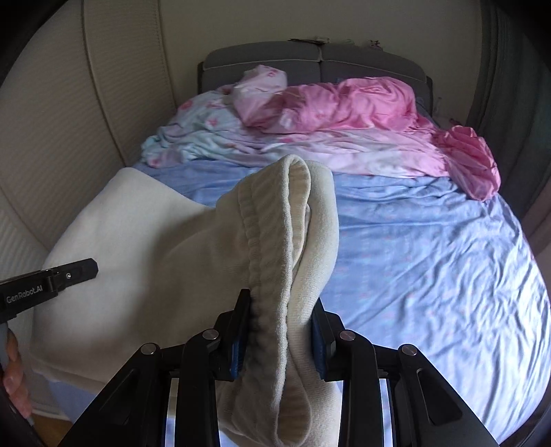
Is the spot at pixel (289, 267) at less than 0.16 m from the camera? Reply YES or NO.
YES
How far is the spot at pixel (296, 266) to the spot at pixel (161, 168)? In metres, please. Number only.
0.774
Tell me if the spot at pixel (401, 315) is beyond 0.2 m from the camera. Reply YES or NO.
YES
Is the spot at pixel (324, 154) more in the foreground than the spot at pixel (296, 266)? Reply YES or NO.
NO
